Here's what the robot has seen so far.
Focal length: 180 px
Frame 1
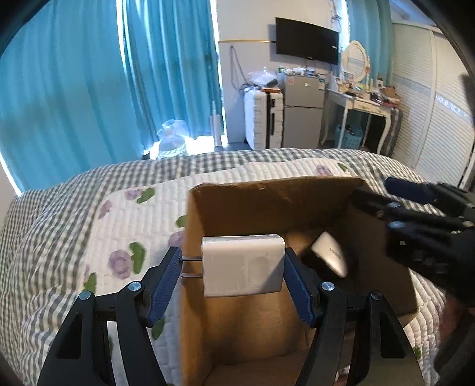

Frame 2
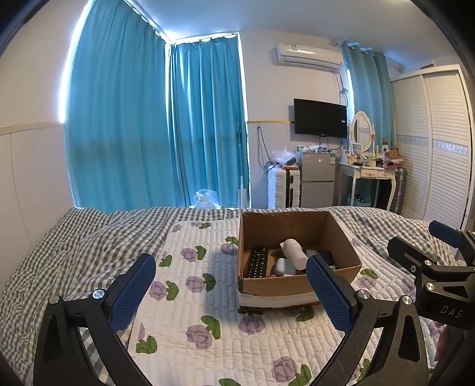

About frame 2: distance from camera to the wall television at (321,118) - 180.8 centimeters
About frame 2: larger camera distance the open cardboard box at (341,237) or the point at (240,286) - the open cardboard box at (341,237)
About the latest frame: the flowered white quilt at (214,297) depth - 31.8 centimeters
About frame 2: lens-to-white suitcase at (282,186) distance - 176.1 centimeters
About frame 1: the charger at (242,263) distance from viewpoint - 10.4 centimeters
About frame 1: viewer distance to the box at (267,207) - 20.7 centimeters
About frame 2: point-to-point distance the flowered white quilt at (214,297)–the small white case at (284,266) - 15.9 centimeters
